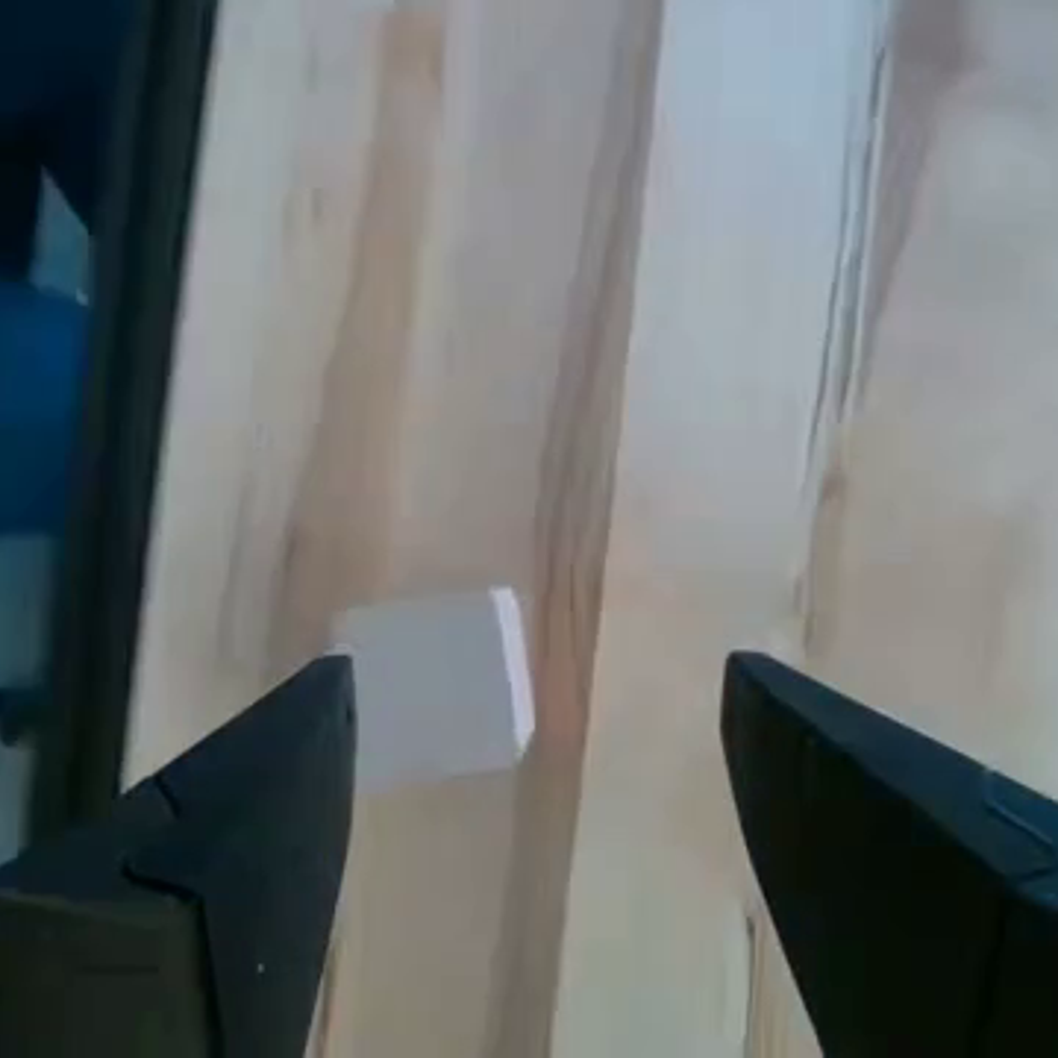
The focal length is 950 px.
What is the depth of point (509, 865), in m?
0.19
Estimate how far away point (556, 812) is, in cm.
18.6
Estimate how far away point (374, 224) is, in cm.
19.7
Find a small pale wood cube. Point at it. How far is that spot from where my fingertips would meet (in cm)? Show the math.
Where the fingertips would meet: pixel (547, 696), depth ≈ 10.9 cm
Small pale wood cube: pixel (433, 683), depth ≈ 16.5 cm
Ahead = object depth − fingertip depth = 16.5 − 10.9 = 5.6 cm
Right of the fingertips ≈ -1.4 cm
Down from the fingertips ≈ 0.7 cm
Distance = √(ahead² + right² + down²) = √(5.6² + (-1.4)² + 0.7²) = 5.8 cm
